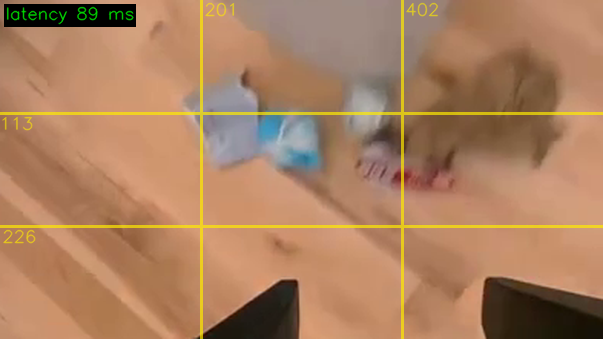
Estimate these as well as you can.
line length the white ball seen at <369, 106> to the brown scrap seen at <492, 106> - 9.0 cm
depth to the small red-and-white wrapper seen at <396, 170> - 38.2 cm
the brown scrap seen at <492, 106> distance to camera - 35.9 cm
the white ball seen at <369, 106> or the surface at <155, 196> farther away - the surface at <155, 196>
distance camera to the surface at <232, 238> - 42.4 cm
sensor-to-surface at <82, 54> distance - 48.7 cm
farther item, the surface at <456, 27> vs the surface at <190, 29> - the surface at <190, 29>
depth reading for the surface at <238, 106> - 41.2 cm
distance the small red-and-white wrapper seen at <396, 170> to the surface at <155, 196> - 21.3 cm
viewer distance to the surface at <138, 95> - 46.5 cm
